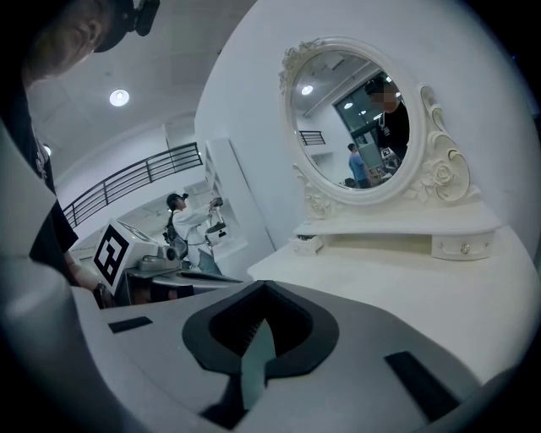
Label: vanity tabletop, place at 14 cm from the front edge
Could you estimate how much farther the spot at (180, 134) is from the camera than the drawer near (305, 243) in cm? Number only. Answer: 261.2
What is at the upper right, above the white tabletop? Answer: An ornate white-framed mirror
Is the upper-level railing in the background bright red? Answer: No, it's black
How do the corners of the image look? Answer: Dark, from fisheye vignetting
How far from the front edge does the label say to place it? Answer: The label says to place it 14 cm from the front edge.
